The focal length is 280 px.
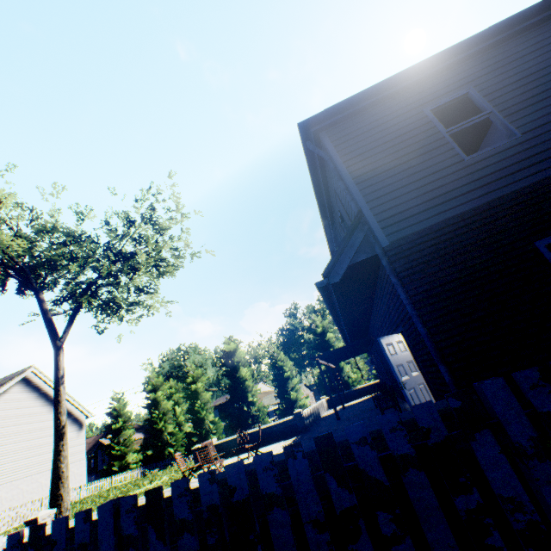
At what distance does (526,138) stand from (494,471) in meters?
6.18

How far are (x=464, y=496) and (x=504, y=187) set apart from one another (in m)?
5.39

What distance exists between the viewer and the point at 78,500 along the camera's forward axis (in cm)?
1923

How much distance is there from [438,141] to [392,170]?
107 cm

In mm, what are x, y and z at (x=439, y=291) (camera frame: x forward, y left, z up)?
(4648, -2767, -269)

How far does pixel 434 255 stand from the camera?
4863mm

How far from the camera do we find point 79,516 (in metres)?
1.96

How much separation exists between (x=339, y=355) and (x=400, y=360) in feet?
39.3

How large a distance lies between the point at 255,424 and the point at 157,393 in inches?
530

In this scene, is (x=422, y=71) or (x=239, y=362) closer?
(x=422, y=71)

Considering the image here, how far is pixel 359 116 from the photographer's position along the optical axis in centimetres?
633

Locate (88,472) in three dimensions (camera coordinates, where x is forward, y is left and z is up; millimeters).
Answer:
(61438, 41758, -43870)

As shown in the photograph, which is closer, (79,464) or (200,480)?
(200,480)

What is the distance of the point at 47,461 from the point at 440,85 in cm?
3189

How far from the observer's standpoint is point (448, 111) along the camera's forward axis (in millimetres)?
7090

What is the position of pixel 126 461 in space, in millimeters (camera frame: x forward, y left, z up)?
(31531, 16997, -21333)

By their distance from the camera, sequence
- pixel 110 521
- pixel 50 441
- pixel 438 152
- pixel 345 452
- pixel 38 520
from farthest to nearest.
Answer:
pixel 50 441, pixel 38 520, pixel 438 152, pixel 345 452, pixel 110 521

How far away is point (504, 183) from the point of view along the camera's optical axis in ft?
16.2

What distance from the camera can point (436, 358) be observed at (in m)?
4.39

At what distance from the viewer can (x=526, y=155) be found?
4988mm

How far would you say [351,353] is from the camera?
18766 mm

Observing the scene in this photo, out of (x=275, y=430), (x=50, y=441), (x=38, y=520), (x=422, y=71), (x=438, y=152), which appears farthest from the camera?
(x=50, y=441)

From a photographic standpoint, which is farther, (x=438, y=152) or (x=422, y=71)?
(x=422, y=71)
